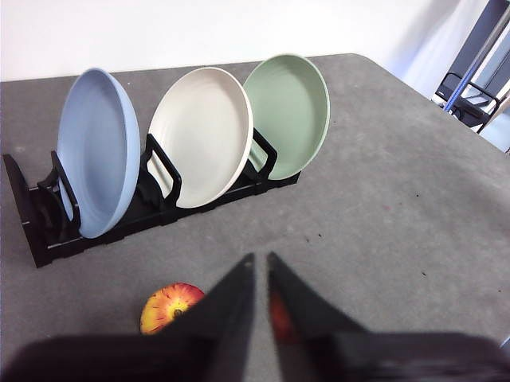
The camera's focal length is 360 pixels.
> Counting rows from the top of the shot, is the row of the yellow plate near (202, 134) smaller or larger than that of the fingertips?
smaller
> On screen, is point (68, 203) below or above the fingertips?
above
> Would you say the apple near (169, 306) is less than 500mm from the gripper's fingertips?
yes
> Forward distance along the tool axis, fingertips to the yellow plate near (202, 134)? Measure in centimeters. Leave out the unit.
42.6
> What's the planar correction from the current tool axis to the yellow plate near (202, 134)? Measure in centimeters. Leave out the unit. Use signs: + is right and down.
-8.7, 3.8
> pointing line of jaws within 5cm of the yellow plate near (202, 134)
no
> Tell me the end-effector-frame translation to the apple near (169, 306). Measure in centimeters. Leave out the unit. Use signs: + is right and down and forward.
-9.2, 16.4, 19.4
